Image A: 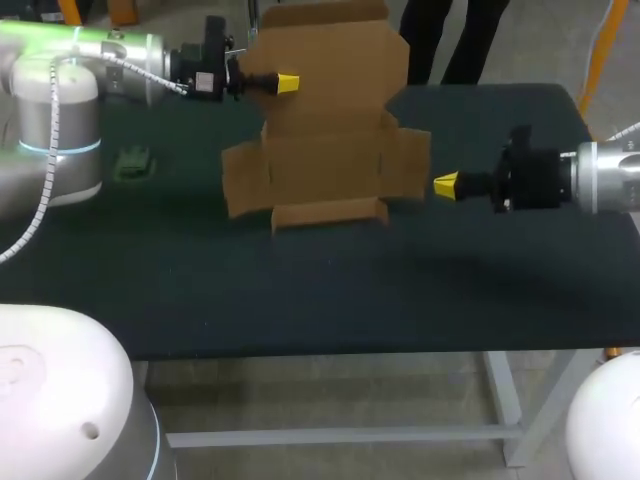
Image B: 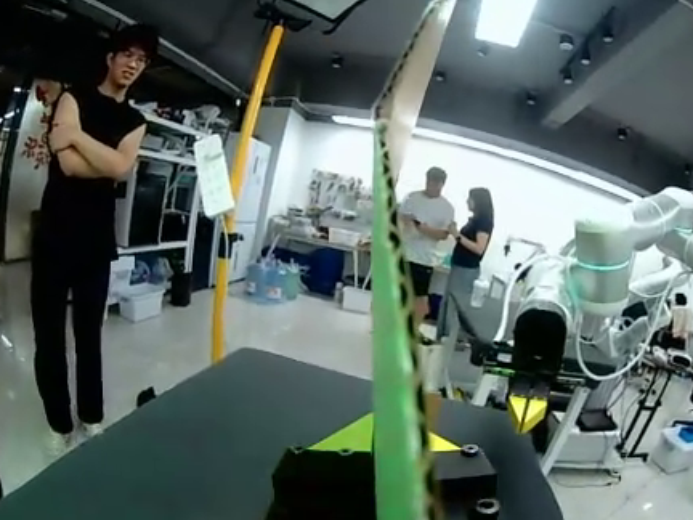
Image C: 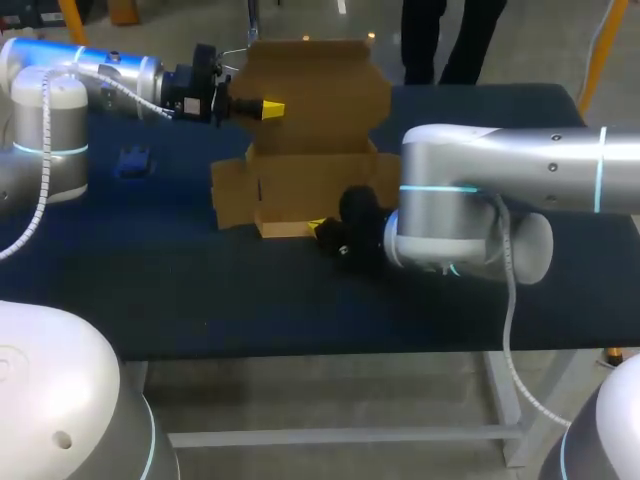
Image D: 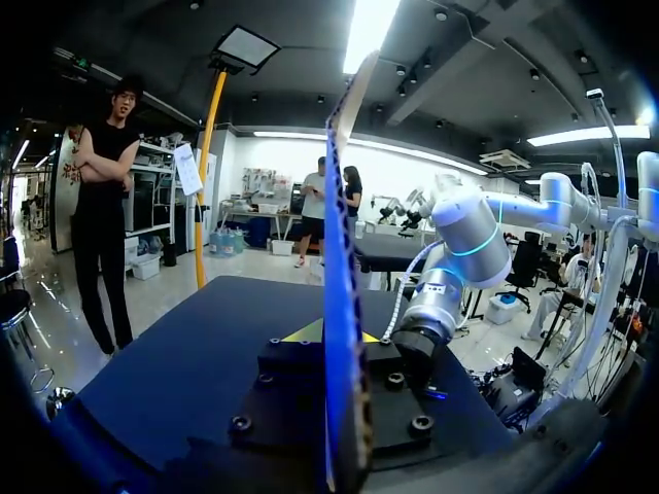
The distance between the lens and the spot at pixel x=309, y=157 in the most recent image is 15 ft.
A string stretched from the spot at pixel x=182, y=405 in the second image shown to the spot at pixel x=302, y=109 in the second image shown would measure 16 ft.
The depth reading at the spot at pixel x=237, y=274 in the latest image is 9 ft.
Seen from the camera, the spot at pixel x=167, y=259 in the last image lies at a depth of 8 ft.
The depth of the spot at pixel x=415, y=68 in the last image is 8 ft.
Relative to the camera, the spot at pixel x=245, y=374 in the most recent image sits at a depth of 1 ft.
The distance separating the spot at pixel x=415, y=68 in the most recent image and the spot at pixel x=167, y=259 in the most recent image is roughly 15 ft.
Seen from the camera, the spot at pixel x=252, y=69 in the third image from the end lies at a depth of 13 ft.
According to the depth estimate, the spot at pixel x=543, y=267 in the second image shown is 2 ft from the camera.
